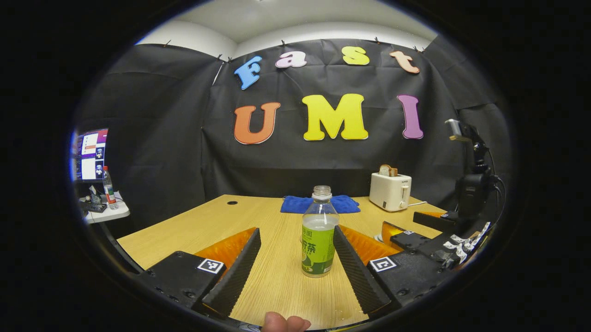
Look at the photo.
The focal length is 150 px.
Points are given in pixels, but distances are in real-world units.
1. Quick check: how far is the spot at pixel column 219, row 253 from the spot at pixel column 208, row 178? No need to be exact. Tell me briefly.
They're about 36 inches apart.
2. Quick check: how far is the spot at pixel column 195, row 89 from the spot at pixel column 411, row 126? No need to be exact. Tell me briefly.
They're about 56 inches apart.
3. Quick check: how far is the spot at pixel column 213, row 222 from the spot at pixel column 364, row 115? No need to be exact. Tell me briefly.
They're about 34 inches apart.
